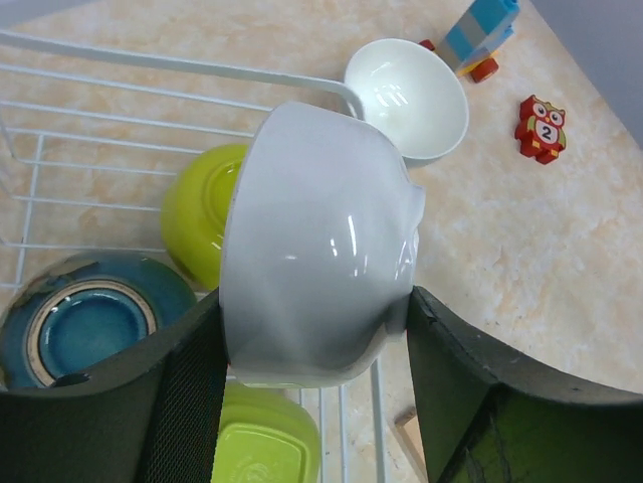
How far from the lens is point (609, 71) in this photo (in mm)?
585

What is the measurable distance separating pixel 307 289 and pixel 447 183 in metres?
0.350

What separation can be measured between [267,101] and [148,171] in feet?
0.422

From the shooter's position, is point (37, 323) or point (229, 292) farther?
point (37, 323)

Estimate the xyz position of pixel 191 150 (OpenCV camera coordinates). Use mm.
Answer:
(-109, -76, 363)

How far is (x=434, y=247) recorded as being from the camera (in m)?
0.415

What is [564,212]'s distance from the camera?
18.88 inches

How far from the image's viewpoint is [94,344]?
222 millimetres

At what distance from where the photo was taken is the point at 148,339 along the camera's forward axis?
0.096 m

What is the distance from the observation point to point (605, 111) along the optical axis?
0.552m

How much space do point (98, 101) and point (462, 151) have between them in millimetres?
349

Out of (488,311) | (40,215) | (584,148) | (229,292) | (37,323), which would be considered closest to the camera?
(229,292)

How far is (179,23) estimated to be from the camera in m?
0.395

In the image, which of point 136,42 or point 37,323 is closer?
point 37,323

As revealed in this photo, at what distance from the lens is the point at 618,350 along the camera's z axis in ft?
1.476

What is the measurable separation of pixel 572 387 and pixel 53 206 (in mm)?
350

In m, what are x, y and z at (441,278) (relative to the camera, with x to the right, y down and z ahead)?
(0.113, 0.034, 0.408)

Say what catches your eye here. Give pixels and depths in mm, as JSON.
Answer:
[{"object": "white bowl", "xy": [319, 242], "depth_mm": 123}, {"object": "teal bowl", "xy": [87, 327], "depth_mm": 223}, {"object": "dish rack", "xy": [139, 59], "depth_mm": 255}]
